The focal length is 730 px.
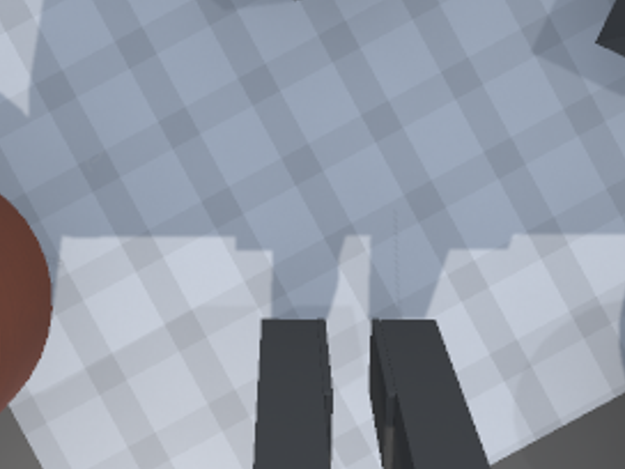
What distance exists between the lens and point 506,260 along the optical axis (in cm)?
15.4

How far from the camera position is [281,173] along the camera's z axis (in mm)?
149

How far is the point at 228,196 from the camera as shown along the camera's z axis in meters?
0.149

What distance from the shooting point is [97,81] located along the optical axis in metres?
0.143

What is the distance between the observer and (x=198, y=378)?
15.5cm
